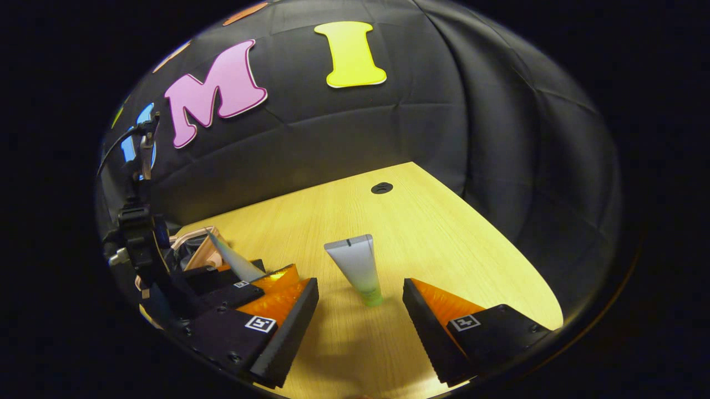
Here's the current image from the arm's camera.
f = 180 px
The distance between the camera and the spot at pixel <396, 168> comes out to 0.515 m.
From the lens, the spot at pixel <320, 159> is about 0.485 m away.
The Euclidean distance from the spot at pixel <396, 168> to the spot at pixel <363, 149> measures 0.119 m.
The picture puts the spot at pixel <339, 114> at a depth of 0.410 m.
